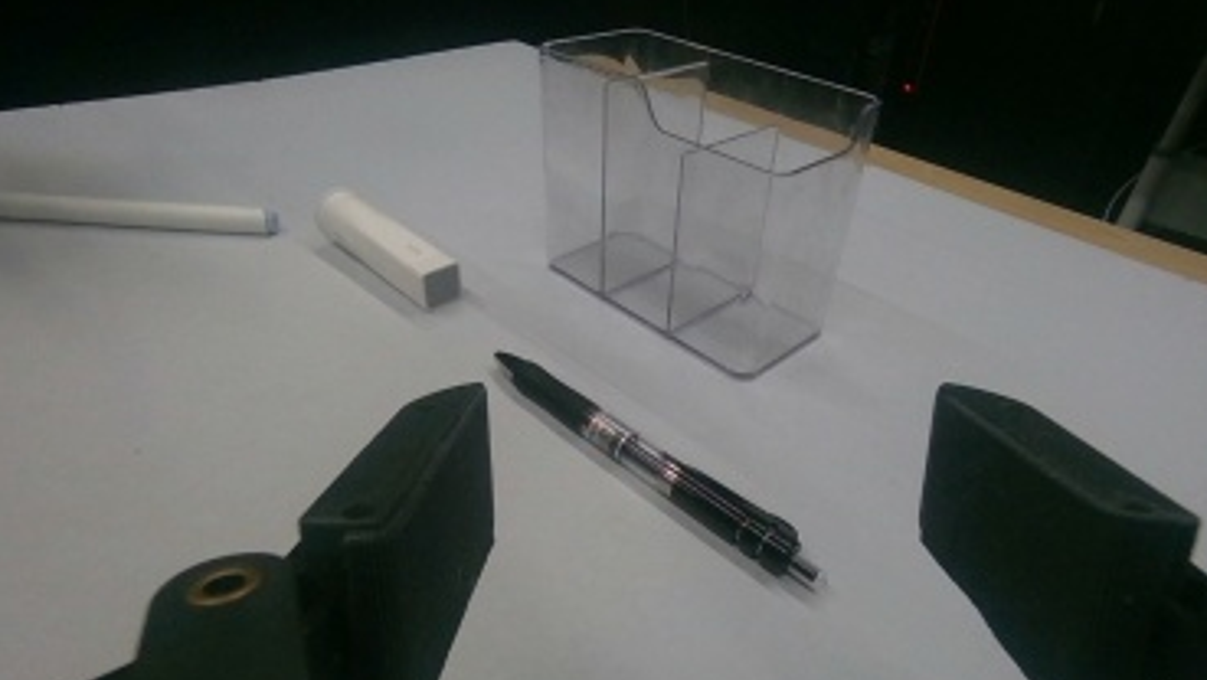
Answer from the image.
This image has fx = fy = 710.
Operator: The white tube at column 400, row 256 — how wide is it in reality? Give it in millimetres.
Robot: 24 mm
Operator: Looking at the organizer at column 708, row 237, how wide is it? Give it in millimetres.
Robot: 130 mm
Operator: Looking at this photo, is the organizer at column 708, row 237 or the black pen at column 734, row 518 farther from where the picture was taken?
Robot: the organizer
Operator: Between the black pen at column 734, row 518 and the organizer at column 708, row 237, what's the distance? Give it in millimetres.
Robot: 106 mm
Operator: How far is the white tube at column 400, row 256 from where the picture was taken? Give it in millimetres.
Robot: 308 mm
